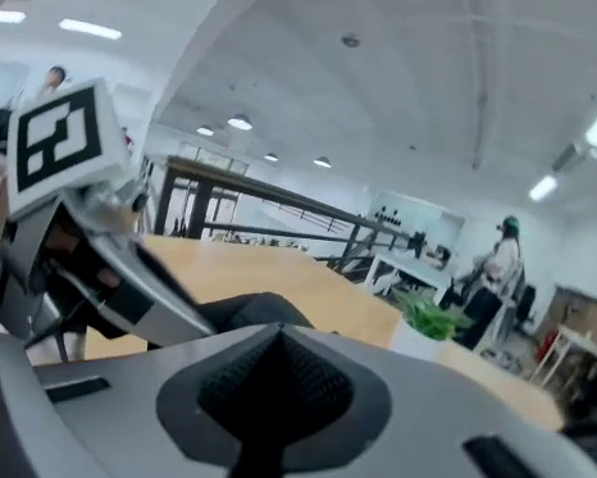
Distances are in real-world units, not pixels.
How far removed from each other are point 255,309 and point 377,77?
4353 mm

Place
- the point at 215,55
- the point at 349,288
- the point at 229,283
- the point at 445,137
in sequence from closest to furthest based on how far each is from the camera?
the point at 229,283 → the point at 349,288 → the point at 215,55 → the point at 445,137

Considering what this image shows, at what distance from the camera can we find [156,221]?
2.087 ft

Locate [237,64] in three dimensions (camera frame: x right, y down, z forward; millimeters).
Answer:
(-1289, -3921, 3271)

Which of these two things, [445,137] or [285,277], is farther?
[445,137]

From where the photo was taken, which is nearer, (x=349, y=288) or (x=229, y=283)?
(x=229, y=283)

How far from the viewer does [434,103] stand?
2853mm

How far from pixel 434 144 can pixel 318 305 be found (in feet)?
18.945

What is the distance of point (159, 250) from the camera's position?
0.465 m

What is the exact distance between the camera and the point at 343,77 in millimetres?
3147

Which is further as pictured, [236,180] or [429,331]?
[236,180]

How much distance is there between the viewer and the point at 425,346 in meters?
0.304

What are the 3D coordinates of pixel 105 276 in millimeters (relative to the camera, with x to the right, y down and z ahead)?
(-110, 23, 80)

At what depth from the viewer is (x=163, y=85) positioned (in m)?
3.070

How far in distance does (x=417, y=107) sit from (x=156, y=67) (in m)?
5.602

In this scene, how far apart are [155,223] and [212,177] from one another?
292 mm

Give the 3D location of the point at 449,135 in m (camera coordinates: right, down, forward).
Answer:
(3.553, -2.349, 3.578)

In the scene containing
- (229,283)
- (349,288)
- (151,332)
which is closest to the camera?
(151,332)

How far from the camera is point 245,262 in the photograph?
2.025 feet

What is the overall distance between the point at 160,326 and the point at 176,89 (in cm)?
390.1

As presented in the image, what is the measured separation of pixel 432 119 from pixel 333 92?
2.278 metres

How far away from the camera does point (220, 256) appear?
586 millimetres

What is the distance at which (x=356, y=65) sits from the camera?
2728 millimetres
